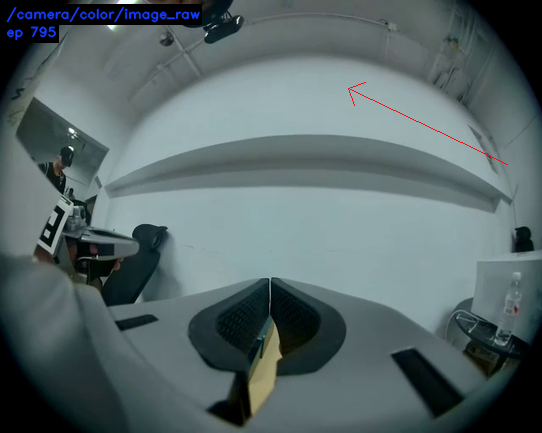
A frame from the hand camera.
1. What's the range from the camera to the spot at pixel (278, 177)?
0.615 m
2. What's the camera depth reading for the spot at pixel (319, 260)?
0.482 m
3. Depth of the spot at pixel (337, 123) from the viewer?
0.446 m
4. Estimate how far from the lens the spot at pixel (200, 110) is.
0.734 m
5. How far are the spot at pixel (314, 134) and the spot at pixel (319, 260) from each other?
0.512 m
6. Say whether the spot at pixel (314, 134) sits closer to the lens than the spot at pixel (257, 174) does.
Yep
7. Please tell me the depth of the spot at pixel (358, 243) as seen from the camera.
0.464 m
